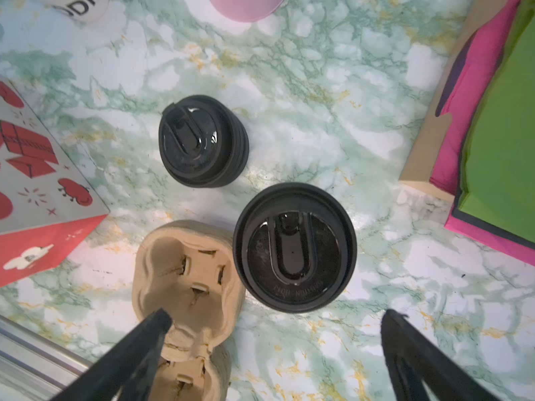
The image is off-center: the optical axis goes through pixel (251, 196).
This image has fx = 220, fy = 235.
Question: If the camera's axes are x right, y up, z forward, what are the coordinates of the brown pulp cup carrier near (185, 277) relative to the camera, in metres?
Answer: [-0.097, -0.089, 0.252]

Question: Could you estimate the x, y, z coordinates of the lid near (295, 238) relative to the camera? I'd like them in metres, and the axes are x right, y up, z forward.
Answer: [0.015, -0.027, 0.145]

